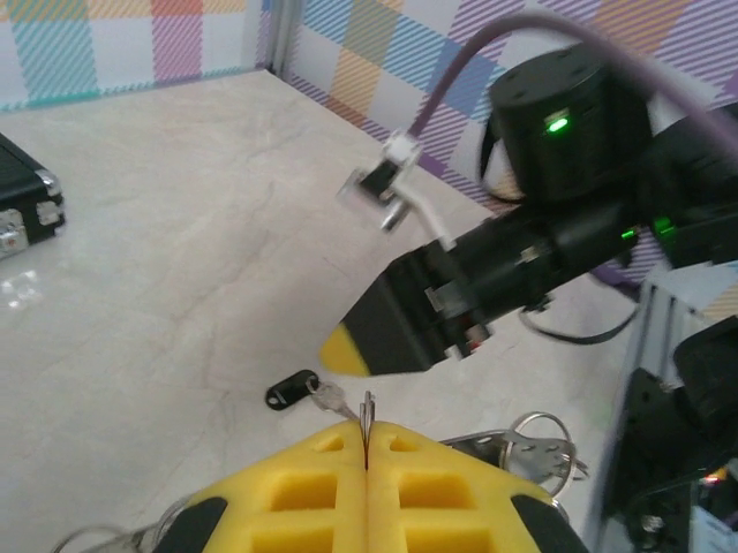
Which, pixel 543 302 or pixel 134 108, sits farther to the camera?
pixel 134 108

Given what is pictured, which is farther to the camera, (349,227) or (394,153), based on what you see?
(349,227)

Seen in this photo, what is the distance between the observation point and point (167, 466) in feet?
0.981

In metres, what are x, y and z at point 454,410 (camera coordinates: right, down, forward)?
(0.082, 0.117, 0.399)

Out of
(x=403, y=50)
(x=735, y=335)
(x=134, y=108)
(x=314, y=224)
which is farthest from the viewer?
(x=403, y=50)

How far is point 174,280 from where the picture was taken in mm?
409

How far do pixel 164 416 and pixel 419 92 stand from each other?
631mm

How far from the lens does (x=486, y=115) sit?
27.57 inches

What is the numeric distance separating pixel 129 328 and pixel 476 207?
490mm

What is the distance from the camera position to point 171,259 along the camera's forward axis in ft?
1.393

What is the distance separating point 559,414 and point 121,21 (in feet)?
2.314

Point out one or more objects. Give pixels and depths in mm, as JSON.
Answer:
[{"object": "keys", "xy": [298, 389], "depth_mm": 363}]

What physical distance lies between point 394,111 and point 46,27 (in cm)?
49.7

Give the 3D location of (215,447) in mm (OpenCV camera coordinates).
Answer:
(-104, 119, 316)

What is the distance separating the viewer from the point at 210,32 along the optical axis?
0.708m

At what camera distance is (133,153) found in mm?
519

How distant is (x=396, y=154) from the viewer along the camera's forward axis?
0.259m

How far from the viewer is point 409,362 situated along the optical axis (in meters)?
0.252
